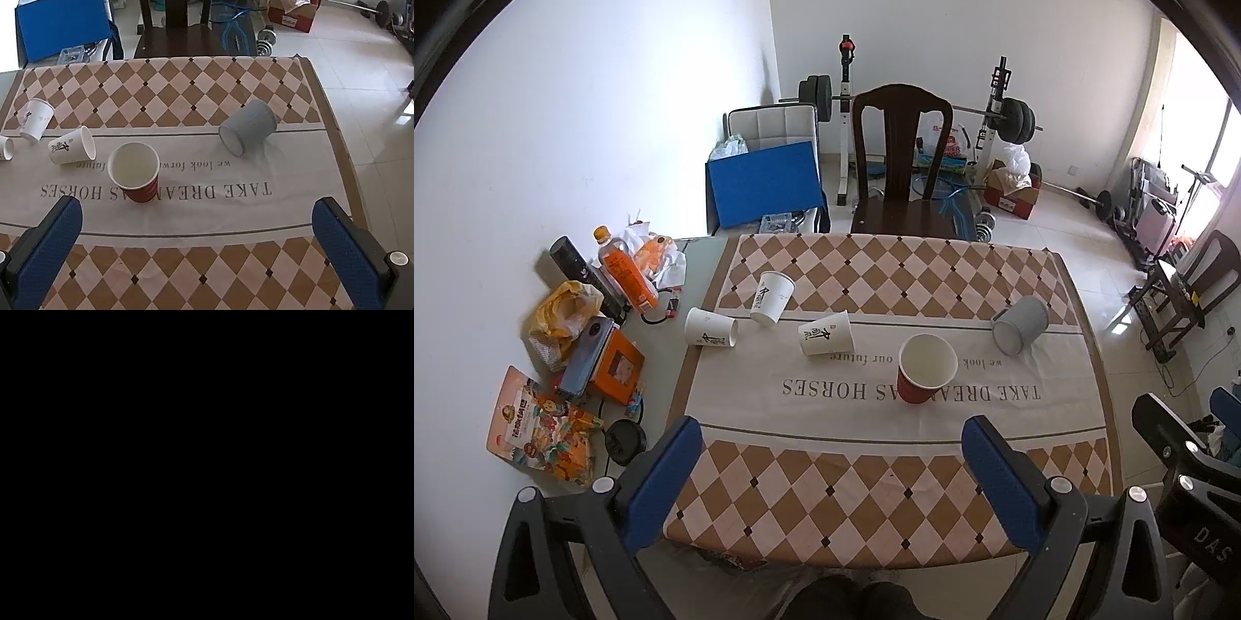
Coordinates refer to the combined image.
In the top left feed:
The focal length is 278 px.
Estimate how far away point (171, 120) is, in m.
0.645
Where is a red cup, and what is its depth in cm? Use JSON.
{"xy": [134, 173], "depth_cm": 48.0}
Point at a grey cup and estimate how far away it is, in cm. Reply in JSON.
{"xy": [246, 126], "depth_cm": 54.4}
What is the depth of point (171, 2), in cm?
131.8
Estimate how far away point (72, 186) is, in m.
0.533
